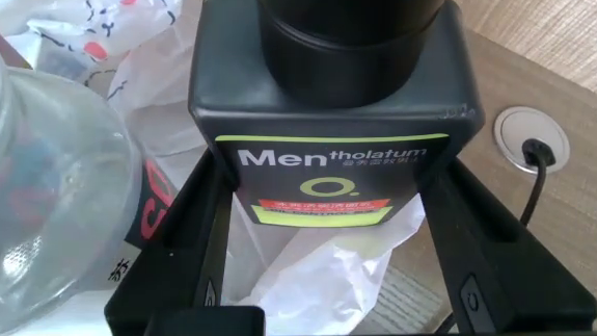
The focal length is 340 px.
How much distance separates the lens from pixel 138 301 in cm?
6.7

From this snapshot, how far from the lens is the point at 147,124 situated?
22.7 cm

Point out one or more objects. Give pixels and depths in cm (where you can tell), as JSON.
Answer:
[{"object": "black bottle", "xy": [337, 109], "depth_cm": 7.1}, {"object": "water bottle", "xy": [34, 182]}]

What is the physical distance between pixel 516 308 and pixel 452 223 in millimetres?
30

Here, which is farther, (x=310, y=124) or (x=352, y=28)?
(x=310, y=124)

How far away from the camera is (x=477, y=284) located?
3.09 inches

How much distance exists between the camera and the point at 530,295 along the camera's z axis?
0.067 m

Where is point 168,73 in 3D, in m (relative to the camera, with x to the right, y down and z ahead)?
(-0.093, -0.067, 0.237)

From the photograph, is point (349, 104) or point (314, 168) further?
point (314, 168)

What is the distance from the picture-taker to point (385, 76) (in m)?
0.063

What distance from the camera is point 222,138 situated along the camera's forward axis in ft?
0.261

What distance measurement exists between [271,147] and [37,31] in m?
0.191

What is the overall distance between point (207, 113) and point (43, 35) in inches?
7.29

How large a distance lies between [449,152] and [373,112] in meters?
0.027

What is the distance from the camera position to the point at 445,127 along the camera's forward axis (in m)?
0.074

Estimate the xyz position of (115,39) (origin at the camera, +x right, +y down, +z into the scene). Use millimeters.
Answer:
(-109, -77, 197)

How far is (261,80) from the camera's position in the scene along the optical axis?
7.2 cm
